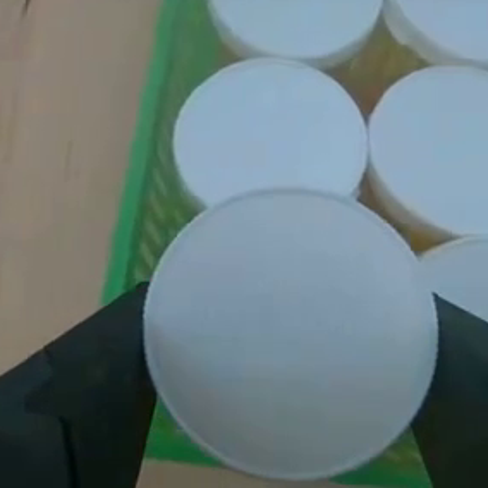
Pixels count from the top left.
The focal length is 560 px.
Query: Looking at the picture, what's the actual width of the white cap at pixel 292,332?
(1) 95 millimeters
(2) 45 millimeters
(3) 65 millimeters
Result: (2) 45 millimeters
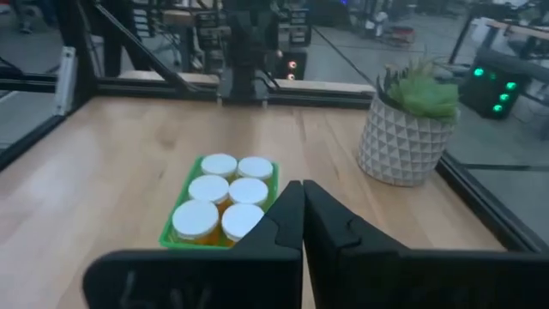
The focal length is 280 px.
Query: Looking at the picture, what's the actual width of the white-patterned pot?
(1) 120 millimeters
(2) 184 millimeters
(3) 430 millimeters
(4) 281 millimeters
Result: (1) 120 millimeters
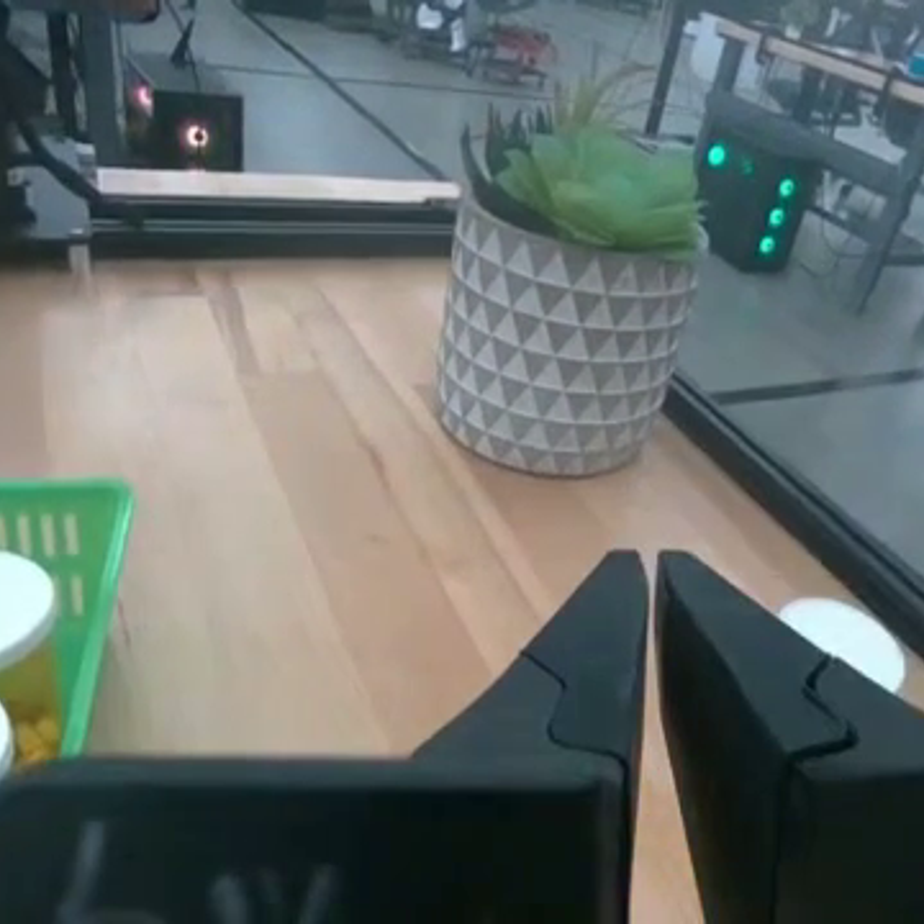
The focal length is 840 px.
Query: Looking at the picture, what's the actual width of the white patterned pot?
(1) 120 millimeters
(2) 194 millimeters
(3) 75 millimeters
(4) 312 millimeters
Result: (1) 120 millimeters
